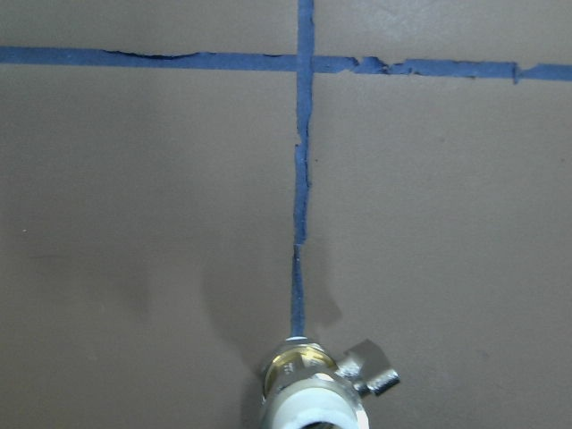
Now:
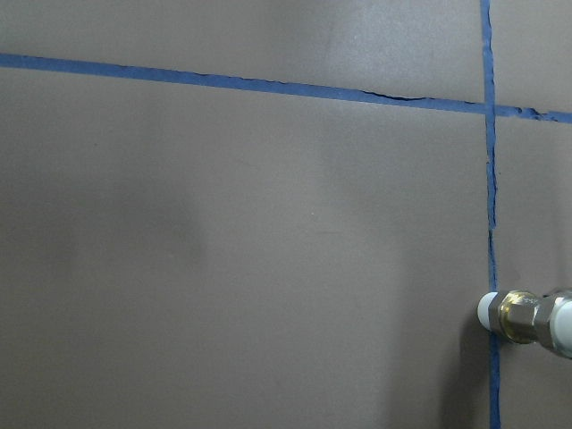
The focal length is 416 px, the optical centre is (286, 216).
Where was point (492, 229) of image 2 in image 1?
[298, 244]
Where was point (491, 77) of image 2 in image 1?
[309, 14]
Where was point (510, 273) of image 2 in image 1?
[326, 309]
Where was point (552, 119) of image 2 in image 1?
[410, 71]
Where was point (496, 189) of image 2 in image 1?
[308, 185]
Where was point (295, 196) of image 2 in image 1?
[1, 206]
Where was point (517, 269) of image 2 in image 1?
[337, 303]
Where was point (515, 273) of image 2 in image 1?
[333, 309]
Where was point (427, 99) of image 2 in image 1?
[203, 55]
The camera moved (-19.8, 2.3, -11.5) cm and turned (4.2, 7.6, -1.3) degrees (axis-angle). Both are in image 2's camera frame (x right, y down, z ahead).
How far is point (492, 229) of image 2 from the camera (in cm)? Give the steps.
Match in image 1: (298, 244)
Lens distortion: small
With the camera's turn undone = (298, 244) rotated by (-4.2, -7.6, 1.3) degrees = (242, 275)
Shift in x = 242 - 492 = -250 px
Pixels from centre = 242 - 286 = -44 px
Depth = (focal length * move right - pixels from centre * move ahead) / shift = (416 * (-19.8) - (-44) * (-11.5)) / (-250) = (-8236.8 - 506) / (-250) = -8742.8 / (-250) = 35.0 cm
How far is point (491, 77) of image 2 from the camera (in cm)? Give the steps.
Match in image 1: (309, 14)
Lens distortion: small
With the camera's turn undone = (309, 14) rotated by (-4.2, -7.6, 1.3) degrees = (258, 50)
Shift in x = 258 - 491 = -233 px
Pixels from centre = 258 - 286 = -28 px
Depth = (focal length * move right - pixels from centre * move ahead) / shift = (416 * (-19.8) - (-28) * (-11.5)) / (-233) = (-8236.8 - 322) / (-233) = -8558.8 / (-233) = 36.7 cm
